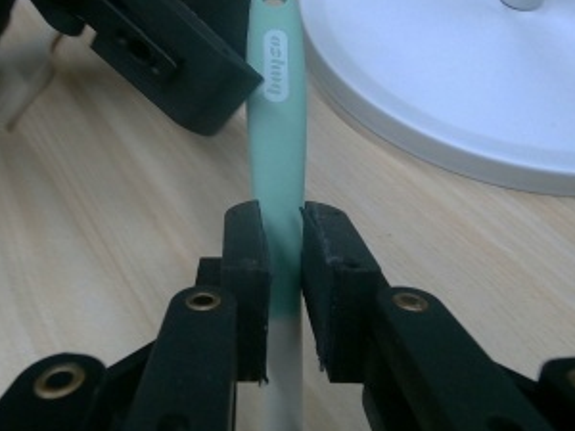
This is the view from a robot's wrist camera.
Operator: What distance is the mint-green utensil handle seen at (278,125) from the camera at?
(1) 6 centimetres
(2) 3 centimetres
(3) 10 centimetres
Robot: 3
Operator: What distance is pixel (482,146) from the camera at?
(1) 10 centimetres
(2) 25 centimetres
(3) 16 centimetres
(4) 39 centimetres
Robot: 3
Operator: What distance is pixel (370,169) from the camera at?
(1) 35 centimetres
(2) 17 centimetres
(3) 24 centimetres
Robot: 2
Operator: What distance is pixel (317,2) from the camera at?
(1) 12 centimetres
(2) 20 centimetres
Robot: 2
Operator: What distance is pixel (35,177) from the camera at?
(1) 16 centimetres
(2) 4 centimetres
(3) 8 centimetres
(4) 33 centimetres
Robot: 1
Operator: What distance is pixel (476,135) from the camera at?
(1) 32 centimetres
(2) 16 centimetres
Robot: 2
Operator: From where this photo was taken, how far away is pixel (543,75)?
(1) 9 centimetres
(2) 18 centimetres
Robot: 2
